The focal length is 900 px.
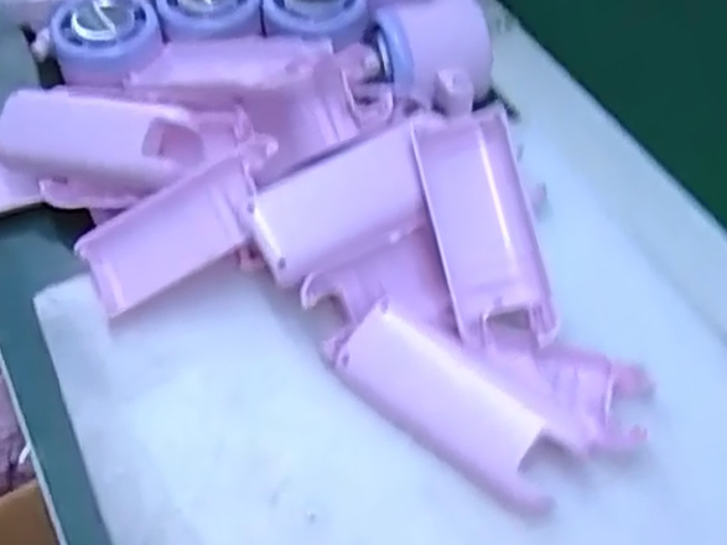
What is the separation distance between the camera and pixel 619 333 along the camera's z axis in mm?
395

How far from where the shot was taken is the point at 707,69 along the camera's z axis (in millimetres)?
678

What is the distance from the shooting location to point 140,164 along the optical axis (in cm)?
41.9

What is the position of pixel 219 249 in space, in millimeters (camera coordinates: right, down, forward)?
(-64, -10, 396)

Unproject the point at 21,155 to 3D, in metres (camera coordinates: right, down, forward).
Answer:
(-0.170, -0.058, 0.443)

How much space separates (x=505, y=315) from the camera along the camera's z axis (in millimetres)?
383

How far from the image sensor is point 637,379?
381mm

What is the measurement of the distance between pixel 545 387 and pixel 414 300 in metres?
0.069

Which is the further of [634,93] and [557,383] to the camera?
[634,93]

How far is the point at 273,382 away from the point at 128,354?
0.069 metres

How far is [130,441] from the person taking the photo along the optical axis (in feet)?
1.248

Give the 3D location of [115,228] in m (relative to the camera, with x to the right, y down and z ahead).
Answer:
(-0.115, -0.020, 0.414)

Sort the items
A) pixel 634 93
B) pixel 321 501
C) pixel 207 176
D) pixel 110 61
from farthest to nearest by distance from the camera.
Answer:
1. pixel 634 93
2. pixel 110 61
3. pixel 207 176
4. pixel 321 501

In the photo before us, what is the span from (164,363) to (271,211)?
85 mm

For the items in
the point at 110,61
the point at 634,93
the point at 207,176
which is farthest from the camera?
the point at 634,93

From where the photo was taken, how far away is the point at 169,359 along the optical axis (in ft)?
1.320

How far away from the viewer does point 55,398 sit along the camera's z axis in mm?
387

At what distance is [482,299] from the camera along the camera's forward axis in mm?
388

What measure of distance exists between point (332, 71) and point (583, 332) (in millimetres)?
169

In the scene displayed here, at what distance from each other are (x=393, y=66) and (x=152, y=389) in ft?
0.671

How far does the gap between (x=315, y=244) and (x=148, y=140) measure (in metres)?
0.101

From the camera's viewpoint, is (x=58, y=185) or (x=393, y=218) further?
(x=58, y=185)
